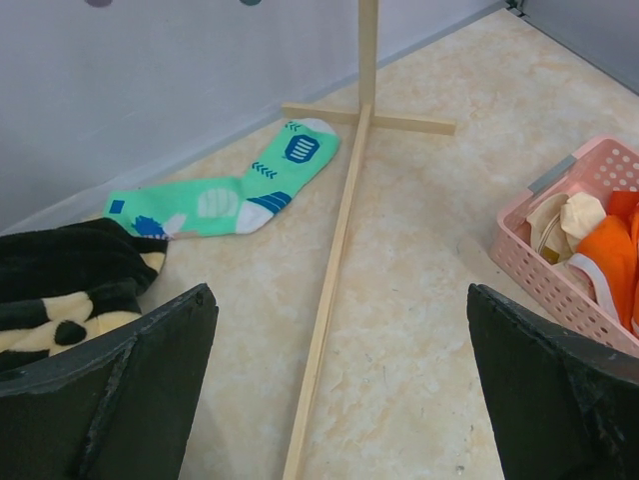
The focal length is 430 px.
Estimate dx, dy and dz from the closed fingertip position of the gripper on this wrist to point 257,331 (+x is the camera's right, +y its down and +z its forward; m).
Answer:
(-0.082, 0.091, 0.375)

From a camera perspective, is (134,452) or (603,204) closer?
(134,452)

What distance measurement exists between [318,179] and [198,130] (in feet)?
0.690

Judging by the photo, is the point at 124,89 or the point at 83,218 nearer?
the point at 124,89

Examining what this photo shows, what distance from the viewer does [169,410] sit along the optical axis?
0.111 metres

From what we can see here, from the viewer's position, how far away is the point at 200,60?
1.968 feet

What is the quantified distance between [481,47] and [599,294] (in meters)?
0.494

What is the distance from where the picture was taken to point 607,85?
2.221 ft

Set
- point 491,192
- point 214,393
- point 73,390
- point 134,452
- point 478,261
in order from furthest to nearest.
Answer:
point 491,192 → point 478,261 → point 214,393 → point 134,452 → point 73,390

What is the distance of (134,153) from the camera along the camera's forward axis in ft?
2.135

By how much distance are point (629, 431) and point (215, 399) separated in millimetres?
480

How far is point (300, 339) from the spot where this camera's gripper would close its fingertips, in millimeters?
380

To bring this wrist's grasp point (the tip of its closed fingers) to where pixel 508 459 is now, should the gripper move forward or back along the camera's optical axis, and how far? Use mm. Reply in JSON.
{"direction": "back", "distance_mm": 39}

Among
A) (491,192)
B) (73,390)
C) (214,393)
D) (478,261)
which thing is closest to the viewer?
(73,390)

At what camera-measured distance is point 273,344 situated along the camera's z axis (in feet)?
1.687

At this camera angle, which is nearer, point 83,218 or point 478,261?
point 478,261

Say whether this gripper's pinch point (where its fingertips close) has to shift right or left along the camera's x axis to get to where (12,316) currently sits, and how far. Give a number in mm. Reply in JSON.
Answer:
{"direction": "left", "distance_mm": 275}

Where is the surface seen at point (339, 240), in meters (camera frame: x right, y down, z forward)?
(0.026, 0.001, 0.529)

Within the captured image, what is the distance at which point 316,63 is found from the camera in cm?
71.0

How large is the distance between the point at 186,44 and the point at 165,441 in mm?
573

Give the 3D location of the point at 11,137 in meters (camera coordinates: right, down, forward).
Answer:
(-0.376, -0.125, 0.540)

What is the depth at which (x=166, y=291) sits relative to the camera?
0.561 meters

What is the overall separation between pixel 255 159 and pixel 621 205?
50.2 centimetres

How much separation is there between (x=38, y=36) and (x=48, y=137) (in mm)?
131

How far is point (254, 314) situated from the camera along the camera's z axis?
1.758ft

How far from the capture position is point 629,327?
1.483 ft

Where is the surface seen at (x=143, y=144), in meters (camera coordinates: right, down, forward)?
(-0.260, -0.141, 0.648)
